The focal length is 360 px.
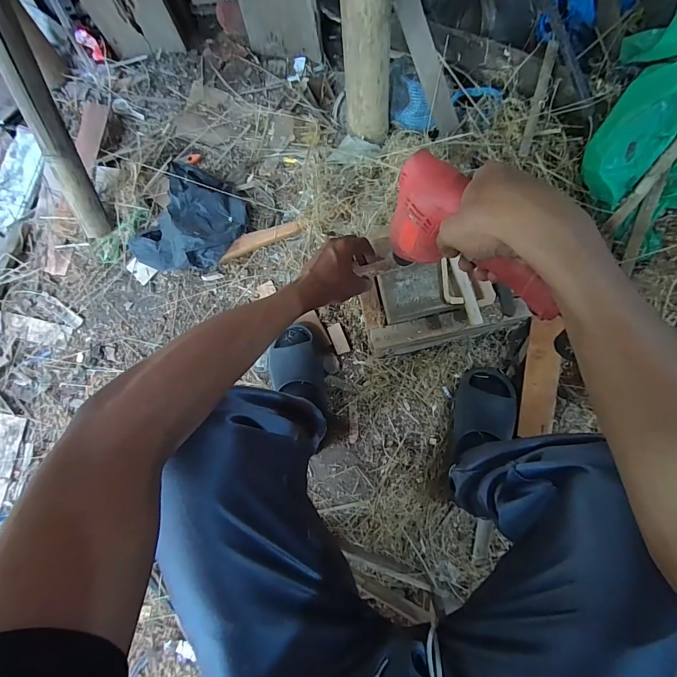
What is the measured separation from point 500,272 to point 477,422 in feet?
1.419

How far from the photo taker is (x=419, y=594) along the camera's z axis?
0.657 m

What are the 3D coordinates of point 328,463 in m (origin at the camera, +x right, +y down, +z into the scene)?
(-0.021, 0.257, 0.728)

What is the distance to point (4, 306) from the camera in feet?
2.655

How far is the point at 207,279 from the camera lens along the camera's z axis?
772 mm

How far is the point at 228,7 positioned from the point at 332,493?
1119 mm

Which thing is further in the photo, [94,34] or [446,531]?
[94,34]

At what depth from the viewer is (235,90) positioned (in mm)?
841

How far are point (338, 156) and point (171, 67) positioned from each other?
49.3 centimetres

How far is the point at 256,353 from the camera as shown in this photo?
0.316 metres

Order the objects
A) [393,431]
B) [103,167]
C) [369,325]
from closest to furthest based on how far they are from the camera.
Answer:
[369,325]
[393,431]
[103,167]

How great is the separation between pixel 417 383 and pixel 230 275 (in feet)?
1.497

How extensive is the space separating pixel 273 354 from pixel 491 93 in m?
0.654

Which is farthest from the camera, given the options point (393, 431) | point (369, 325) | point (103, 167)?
point (103, 167)

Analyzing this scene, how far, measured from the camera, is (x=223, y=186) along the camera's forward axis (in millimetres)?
776

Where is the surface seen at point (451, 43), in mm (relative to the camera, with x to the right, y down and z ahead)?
(217, -567, 684)

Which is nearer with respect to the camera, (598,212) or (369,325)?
(369,325)

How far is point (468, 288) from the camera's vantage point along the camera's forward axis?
501 millimetres

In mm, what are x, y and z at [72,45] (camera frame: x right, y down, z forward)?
(-646, -712, 866)

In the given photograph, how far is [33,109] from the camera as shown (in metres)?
0.620

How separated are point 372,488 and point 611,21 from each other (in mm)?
952

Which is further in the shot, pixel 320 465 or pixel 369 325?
pixel 320 465

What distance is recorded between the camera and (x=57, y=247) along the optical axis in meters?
0.802
